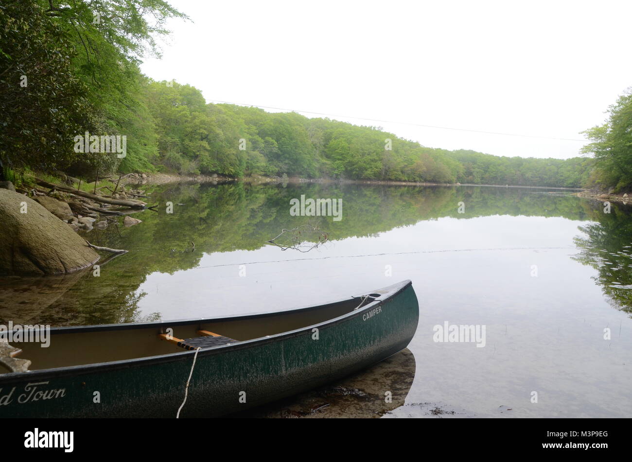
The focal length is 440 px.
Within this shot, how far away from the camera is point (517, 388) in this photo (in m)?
5.55

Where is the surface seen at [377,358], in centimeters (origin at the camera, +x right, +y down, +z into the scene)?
(83, 172, 598)

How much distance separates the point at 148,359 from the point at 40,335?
1.27m

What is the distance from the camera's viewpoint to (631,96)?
5578cm

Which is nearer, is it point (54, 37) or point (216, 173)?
point (54, 37)

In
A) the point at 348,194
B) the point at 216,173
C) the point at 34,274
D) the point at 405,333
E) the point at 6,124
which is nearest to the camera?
the point at 405,333

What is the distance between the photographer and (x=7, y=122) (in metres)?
8.39

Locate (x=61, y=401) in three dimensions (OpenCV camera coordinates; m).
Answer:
(-1.93, 1.30, 3.36)

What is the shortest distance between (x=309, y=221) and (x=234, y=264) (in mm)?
10618

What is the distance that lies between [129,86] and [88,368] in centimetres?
2112

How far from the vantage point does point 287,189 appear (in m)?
55.6

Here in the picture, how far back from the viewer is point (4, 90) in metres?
8.47

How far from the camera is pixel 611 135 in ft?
189

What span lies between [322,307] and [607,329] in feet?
17.8

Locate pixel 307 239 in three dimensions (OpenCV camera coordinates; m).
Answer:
(-0.33, 0.32, 17.20)

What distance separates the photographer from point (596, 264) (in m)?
13.9

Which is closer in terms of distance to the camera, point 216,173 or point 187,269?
point 187,269

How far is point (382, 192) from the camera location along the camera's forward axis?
2354 inches

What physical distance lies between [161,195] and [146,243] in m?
21.1

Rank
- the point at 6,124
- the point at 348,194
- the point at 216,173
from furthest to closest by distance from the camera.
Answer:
the point at 216,173
the point at 348,194
the point at 6,124

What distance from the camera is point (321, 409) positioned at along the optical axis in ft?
16.0

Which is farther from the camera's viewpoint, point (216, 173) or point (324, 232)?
point (216, 173)

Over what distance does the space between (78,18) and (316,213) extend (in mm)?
16124
